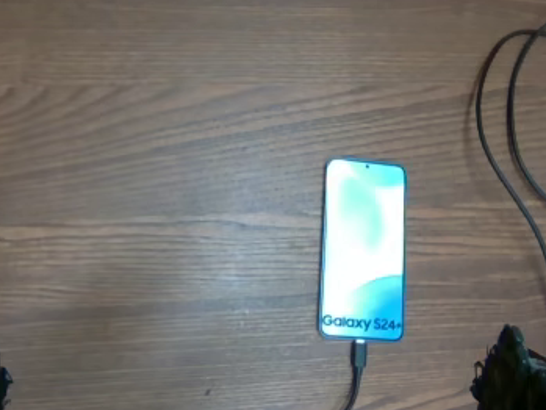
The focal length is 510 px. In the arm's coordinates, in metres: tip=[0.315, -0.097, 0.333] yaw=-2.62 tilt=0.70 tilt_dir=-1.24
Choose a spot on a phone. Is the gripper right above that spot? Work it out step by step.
Phone: pixel (363, 269)
Spot straight below the gripper: (181, 318)
Offset right in the picture ≈ 0.157 m
Offset up in the picture ≈ 0.042 m
Picture right, in the arm's axes = (cos(yaw), sin(yaw)) = (cos(-2.62), sin(-2.62)) = (-0.867, -0.498)
Picture up, in the arm's axes = (-sin(yaw), cos(yaw)) = (0.498, -0.867)
Move = offset right * picture right + offset up * picture up = 0.157 * (-0.867, -0.498) + 0.042 * (0.498, -0.867) = (-0.115, -0.115) m
Goal = tip + move = (0.315, -0.097) + (-0.115, -0.115) = (0.200, -0.212) m
Length of the move = sqrt((-0.115)^2 + (-0.115)^2) = 0.163 m
Lined up (within 0.02 m)? 0.163 >= 0.02, so no
